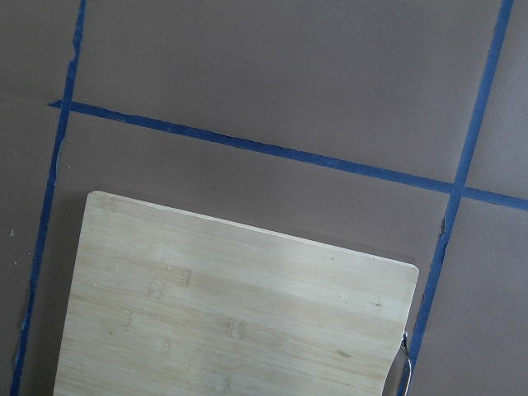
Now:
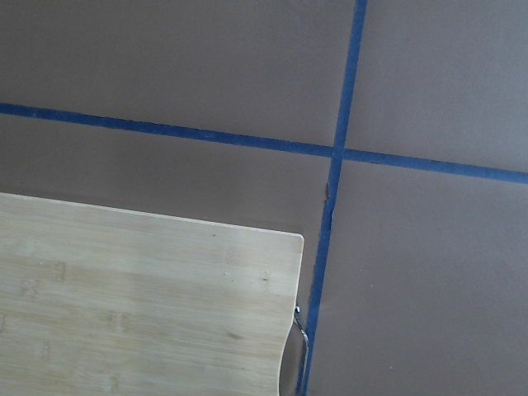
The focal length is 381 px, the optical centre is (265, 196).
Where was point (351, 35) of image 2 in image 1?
[483, 77]
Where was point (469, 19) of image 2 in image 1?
out of view
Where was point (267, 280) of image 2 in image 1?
[380, 306]
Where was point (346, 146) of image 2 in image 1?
[466, 184]
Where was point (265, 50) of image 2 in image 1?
[396, 86]
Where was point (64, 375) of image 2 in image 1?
[181, 372]
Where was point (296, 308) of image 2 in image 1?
[404, 335]
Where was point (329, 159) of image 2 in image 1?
[448, 195]
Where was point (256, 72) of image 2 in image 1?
[385, 106]
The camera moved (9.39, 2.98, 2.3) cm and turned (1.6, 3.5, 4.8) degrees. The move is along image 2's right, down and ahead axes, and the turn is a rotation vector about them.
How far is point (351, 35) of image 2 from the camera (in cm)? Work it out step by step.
In image 1: (483, 77)
Lens distortion: small
With the camera's turn undone = (483, 77) rotated by (-1.6, -3.5, -4.8) degrees = (442, 76)
Shift in x = 442 − 351 = 91 px
Pixels from centre = 442 − 265 = 177 px
Depth = (focal length × move right − pixels from centre × move ahead) / shift = (381 × 9.39 − 177 × 2.3) / 91 = (3577.59 − 407.1) / 91 = 3170.49 / 91 = 34.8 cm
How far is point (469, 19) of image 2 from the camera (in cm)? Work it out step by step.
In image 1: out of view, so can't triangulate
Estimated depth ≈ 34.5 cm
